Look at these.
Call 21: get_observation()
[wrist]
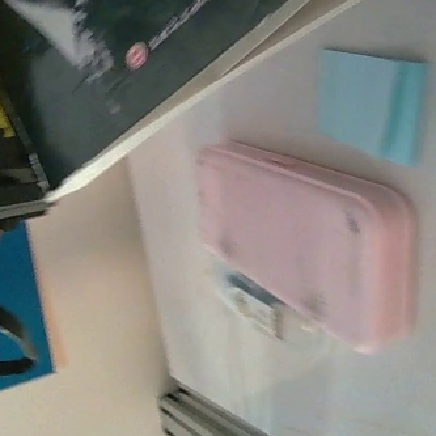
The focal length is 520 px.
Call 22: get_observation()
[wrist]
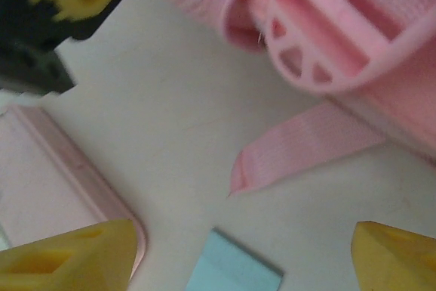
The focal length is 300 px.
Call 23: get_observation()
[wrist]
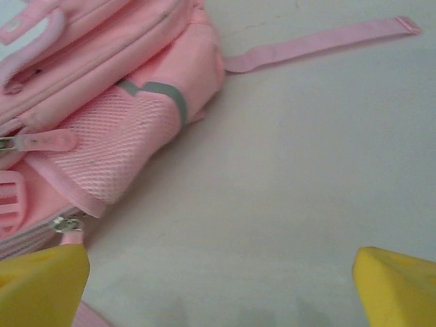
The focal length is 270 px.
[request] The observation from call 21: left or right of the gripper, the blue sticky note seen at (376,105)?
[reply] Right
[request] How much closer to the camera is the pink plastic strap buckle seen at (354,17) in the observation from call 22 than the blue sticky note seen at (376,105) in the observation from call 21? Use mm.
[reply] 207 mm
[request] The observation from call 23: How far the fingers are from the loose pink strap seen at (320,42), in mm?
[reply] 240 mm
